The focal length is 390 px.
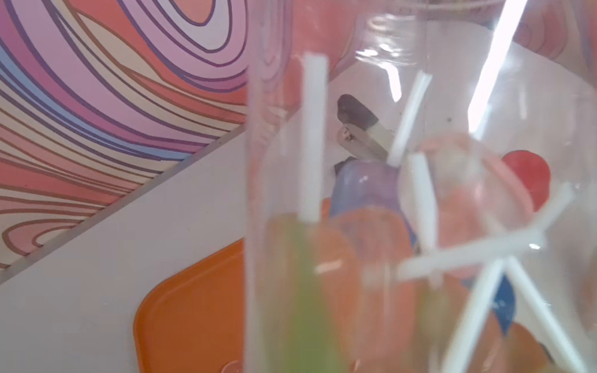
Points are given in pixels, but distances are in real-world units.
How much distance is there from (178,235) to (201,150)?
15.1 centimetres

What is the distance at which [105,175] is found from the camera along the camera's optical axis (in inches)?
21.56

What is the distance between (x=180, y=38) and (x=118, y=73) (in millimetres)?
79

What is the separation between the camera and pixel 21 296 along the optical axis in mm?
478

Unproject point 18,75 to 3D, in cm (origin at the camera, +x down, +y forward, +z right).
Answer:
(-10.5, 45.3, -26.2)

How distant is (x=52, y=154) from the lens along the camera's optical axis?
19.83 inches

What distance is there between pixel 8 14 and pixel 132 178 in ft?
0.672

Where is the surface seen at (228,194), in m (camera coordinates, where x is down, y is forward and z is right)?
(0.007, 0.509, -0.077)

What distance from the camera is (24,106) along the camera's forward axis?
46.9 centimetres

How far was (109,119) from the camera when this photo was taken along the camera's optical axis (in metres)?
0.519

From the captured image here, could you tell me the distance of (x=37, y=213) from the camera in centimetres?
52.5

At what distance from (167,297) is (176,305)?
0.014 m

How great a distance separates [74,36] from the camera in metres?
0.463

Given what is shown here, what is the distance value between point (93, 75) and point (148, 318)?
0.254m

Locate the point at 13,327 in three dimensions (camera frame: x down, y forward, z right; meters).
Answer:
(0.122, 0.457, -0.256)

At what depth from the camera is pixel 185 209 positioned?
0.507 m

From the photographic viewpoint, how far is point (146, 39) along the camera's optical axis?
1.639 ft
